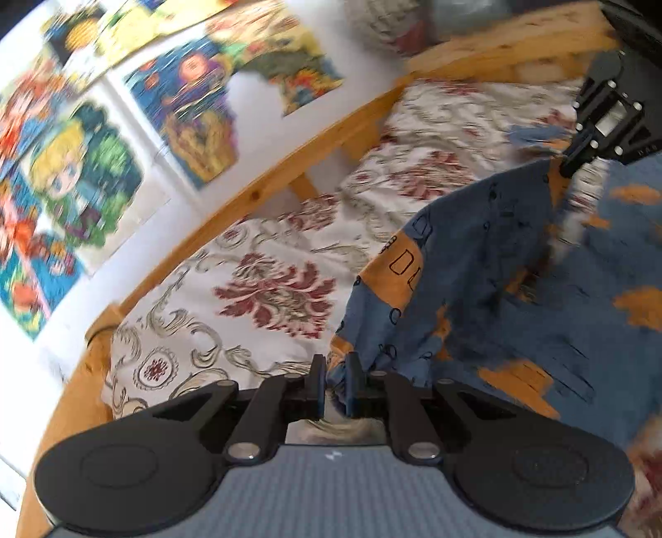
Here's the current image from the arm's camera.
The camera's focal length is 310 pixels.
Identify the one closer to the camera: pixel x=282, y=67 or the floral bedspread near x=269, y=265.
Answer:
floral bedspread near x=269, y=265
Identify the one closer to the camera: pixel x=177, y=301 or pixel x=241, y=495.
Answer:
pixel x=241, y=495
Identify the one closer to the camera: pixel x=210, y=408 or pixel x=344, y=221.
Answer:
pixel x=210, y=408
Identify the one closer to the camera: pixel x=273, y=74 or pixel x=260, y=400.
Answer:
pixel x=260, y=400
